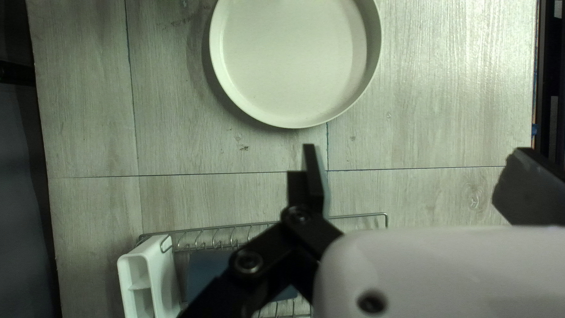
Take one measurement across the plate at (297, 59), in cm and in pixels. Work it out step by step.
Actual span ≈ 24.1 cm
Edges: (212, 64), (376, 64)
Span in pixels = 376 - 212 = 164 px
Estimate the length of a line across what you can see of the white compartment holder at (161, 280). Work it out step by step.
Actual span ≈ 8.8 cm
Edges: (119, 283), (176, 275)
Span in pixels = √((176 - 119)² + (283 - 275)²) = 58 px
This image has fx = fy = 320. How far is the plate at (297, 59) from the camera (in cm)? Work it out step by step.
Depth = focal length · actual span / span in pixels = 320 · 24.1 / 164 = 47.0 cm
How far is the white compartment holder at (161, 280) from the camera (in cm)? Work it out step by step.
Depth = focal length · actual span / span in pixels = 320 · 8.8 / 58 = 48.6 cm
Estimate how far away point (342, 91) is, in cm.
48.1
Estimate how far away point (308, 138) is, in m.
0.495
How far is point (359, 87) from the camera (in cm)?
47.4
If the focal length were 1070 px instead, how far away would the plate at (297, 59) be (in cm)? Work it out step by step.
Depth = focal length · actual span / span in pixels = 1070 · 24.1 / 164 = 157.2 cm
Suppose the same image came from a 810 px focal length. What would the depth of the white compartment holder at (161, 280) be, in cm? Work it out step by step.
Depth = focal length · actual span / span in pixels = 810 · 8.8 / 58 = 122.9 cm
